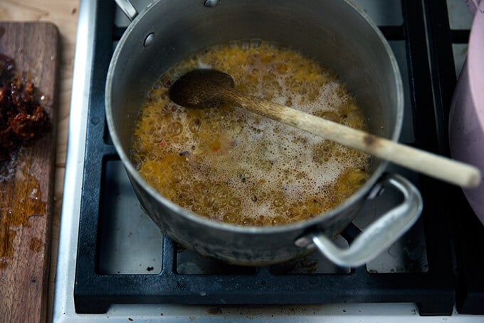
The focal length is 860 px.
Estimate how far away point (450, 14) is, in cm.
90.7
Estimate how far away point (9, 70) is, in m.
0.887
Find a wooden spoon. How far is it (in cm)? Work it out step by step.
Location: (351, 137)
Edges: (178, 80), (479, 180)
Size in pixels = √((479 - 178)² + (180 - 80)²) = 317 px
Physical size ≈ 27.7 cm
Depth = focal length × physical size / size in pixels = 860 × 27.7 / 317 = 75.1 cm
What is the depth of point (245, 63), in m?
0.887
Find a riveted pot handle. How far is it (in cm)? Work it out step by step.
Location: (375, 229)
Edges: (328, 258), (421, 197)
Size in pixels = √((421 - 328)² + (258 - 197)²) = 111 px
Physical size ≈ 8.8 cm
Depth = focal length × physical size / size in pixels = 860 × 8.8 / 111 = 68.2 cm
